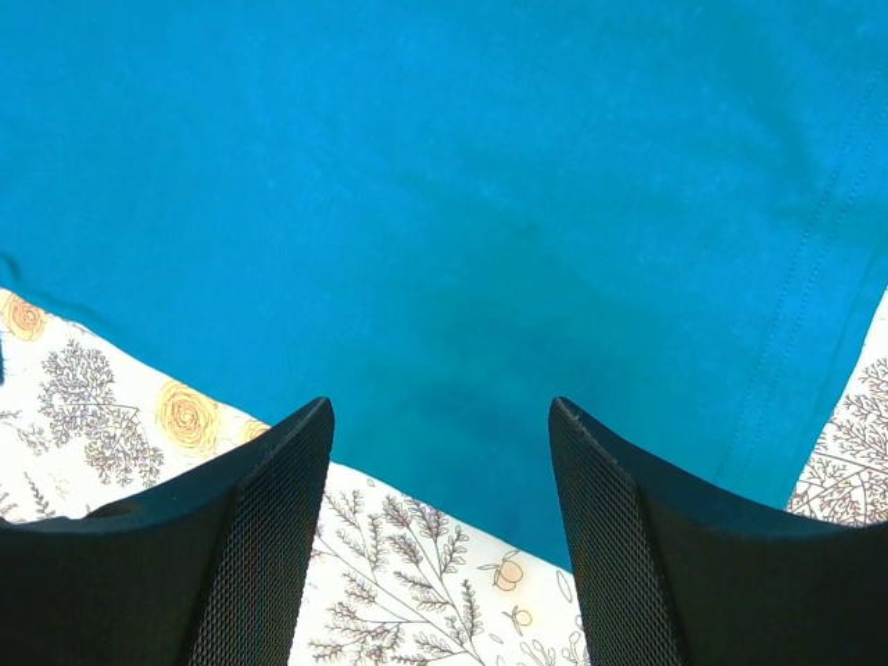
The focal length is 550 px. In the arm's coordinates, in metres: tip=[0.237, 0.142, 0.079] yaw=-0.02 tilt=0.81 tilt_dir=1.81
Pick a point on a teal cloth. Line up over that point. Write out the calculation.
Teal cloth: at (441, 218)
Where the gripper would land: (487, 372)
Error right in the picture ~ -0.018 m
Error up in the picture ~ 0.060 m
Picture right, in the arm's axes = (cos(yaw), sin(yaw)) = (cos(-0.02), sin(-0.02)) = (1.000, -0.020)
Picture up, in the arm's axes = (-sin(yaw), cos(yaw)) = (0.020, 1.000)
Move = error right * picture right + error up * picture up = -0.018 * (1.000, -0.020) + 0.060 * (0.020, 1.000) = (-0.017, 0.060) m
Goal = tip + move = (0.237, 0.142) + (-0.017, 0.060) = (0.220, 0.202) m
Distance to move = sqrt((-0.017)**2 + 0.060**2) = 0.062 m
Already lined up (within 0.02 m)? 0.062 >= 0.02, so no
